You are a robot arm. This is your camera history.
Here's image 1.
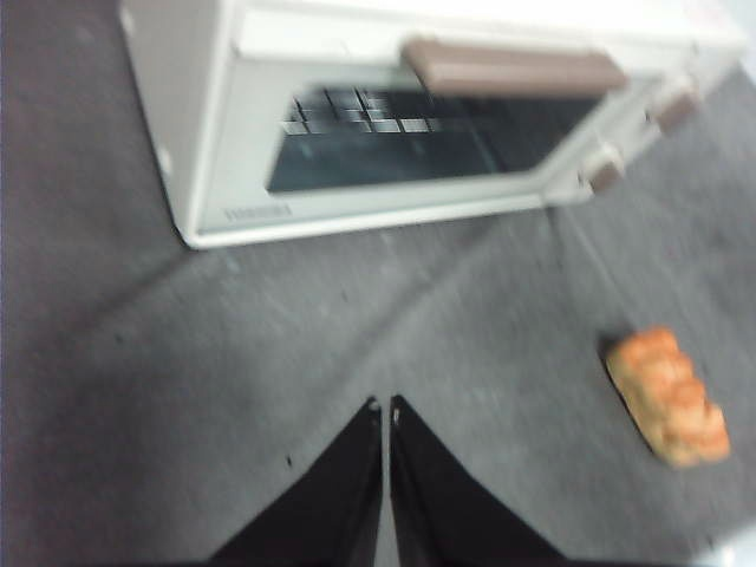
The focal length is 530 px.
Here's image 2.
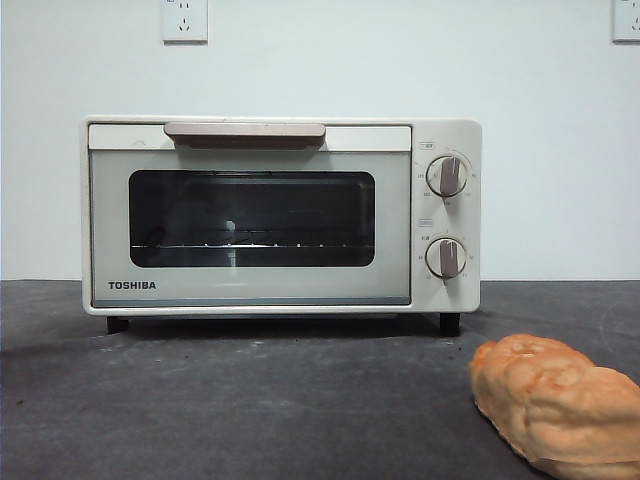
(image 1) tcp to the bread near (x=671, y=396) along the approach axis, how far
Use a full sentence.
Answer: The forward offset of the bread near (x=671, y=396) from the gripper's fingertips along the tool axis is 23.3 cm.
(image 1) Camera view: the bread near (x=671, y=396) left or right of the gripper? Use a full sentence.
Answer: For alignment with the bread near (x=671, y=396), the direction of travel is right.
